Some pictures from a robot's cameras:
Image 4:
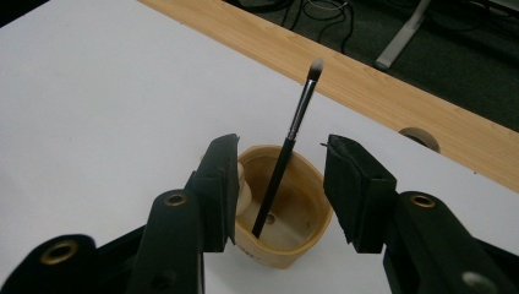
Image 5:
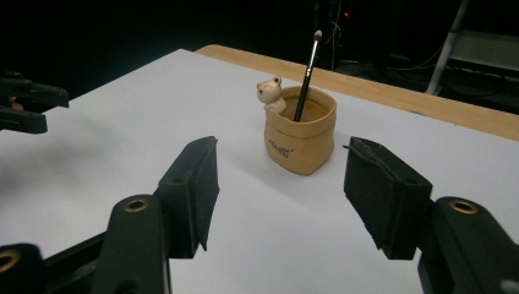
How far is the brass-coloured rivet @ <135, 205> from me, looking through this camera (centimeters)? 6.9 cm.
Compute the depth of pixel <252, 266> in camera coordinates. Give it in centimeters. 24.2 cm.
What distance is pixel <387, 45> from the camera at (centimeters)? 146.2 cm.
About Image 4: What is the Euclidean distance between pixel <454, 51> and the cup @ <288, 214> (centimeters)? 160.6 cm.
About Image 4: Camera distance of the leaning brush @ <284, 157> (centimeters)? 17.3 cm.
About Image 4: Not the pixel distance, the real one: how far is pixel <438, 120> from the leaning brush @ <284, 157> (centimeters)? 25.4 cm.
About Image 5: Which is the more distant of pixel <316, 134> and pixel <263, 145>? Pixel <263, 145>.
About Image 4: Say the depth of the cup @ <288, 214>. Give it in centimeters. 23.2 cm.
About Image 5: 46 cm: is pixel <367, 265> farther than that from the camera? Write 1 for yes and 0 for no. 0
